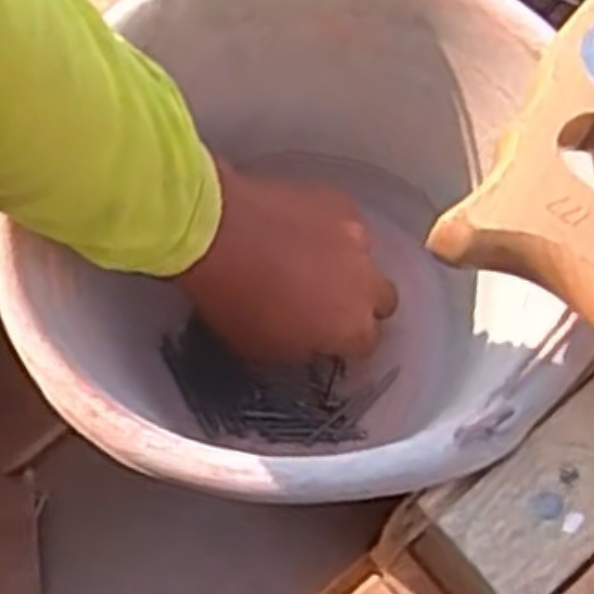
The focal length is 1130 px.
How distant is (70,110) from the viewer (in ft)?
1.15

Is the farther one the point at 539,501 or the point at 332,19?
the point at 332,19

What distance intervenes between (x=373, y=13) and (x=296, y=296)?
0.13m

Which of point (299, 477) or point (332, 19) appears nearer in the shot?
point (299, 477)

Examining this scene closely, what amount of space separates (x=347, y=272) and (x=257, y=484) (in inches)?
5.95

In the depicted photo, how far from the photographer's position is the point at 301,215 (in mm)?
516

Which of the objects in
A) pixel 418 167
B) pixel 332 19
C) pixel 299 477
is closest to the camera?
pixel 299 477

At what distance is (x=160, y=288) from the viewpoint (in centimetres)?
57.9

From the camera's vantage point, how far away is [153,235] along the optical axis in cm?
44.5

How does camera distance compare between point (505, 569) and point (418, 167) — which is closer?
point (505, 569)

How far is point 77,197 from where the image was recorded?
0.40 m

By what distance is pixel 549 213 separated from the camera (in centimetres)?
38.0

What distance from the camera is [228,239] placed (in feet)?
1.65

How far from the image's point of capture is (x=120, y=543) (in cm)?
58.7

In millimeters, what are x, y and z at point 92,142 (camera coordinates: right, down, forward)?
(-68, -52, 375)

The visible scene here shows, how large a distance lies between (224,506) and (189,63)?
0.23 meters

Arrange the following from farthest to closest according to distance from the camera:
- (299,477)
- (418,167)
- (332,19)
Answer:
(418,167)
(332,19)
(299,477)

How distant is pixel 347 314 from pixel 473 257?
147mm

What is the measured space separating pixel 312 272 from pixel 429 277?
0.356ft

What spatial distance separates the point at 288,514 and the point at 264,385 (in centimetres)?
7.2

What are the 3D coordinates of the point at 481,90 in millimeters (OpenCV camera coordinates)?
(84, -94, 515)

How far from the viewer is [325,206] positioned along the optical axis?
1.725 ft

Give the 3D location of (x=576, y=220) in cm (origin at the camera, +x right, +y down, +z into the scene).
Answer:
(9.4, -2.6, 38.2)
